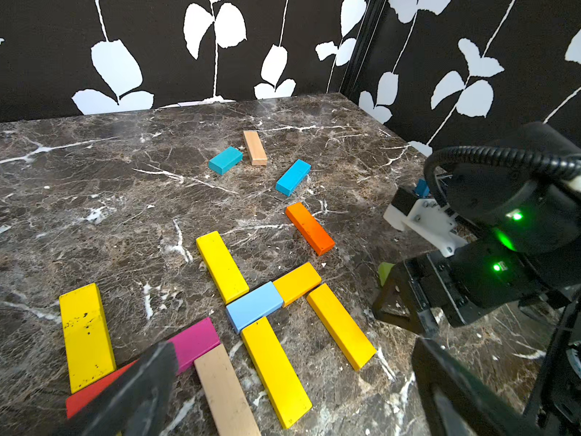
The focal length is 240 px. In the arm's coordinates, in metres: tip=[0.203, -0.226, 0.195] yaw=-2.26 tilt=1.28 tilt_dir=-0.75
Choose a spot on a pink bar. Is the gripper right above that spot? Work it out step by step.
Pink bar: pixel (198, 338)
Spot straight below the gripper: (247, 421)
Error right in the image ≈ -0.056 m
Error up in the image ≈ 0.059 m
Image right, in the arm's axes = (cos(yaw), sin(yaw)) = (cos(-2.26), sin(-2.26)) = (-0.636, -0.772)
Image up, in the arm's axes = (-sin(yaw), cos(yaw)) = (0.772, -0.636)
Move = error right × image right + error up × image up = -0.056 × (-0.636, -0.772) + 0.059 × (0.772, -0.636) = (0.081, 0.006) m
New position = tip + move = (0.203, -0.226) + (0.081, 0.006) = (0.284, -0.220) m
Distance to move = √(0.081² + 0.006²) = 0.081 m
Lined up (within 0.02 m)? 0.081 ≥ 0.02, so no
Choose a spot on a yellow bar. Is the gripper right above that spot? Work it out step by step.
Yellow bar: pixel (288, 395)
Spot straight below the gripper: (247, 421)
Error right in the image ≈ 0.035 m
Error up in the image ≈ 0.019 m
Image right, in the arm's axes = (cos(yaw), sin(yaw)) = (cos(-2.26), sin(-2.26)) = (-0.636, -0.772)
Image up, in the arm's axes = (-sin(yaw), cos(yaw)) = (0.772, -0.636)
Move = error right × image right + error up × image up = 0.035 × (-0.636, -0.772) + 0.019 × (0.772, -0.636) = (-0.008, -0.039) m
New position = tip + move = (0.203, -0.226) + (-0.008, -0.039) = (0.195, -0.265) m
Distance to move = √((-0.008)² + (-0.039)²) = 0.040 m
Lined up (within 0.02 m)? 0.040 ≥ 0.02, so no
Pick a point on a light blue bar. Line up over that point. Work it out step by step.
Light blue bar: pixel (261, 302)
Spot straight below the gripper: (247, 421)
Error right in the image ≈ 0.003 m
Error up in the image ≈ 0.101 m
Image right, in the arm's axes = (cos(yaw), sin(yaw)) = (cos(-2.26), sin(-2.26)) = (-0.636, -0.772)
Image up, in the arm's axes = (-sin(yaw), cos(yaw)) = (0.772, -0.636)
Move = error right × image right + error up × image up = 0.003 × (-0.636, -0.772) + 0.101 × (0.772, -0.636) = (0.076, -0.067) m
New position = tip + move = (0.203, -0.226) + (0.076, -0.067) = (0.279, -0.293) m
Distance to move = √(0.076² + (-0.067)²) = 0.101 m
Lined up already (within 0.02 m)? 0.101 ≥ 0.02, so no
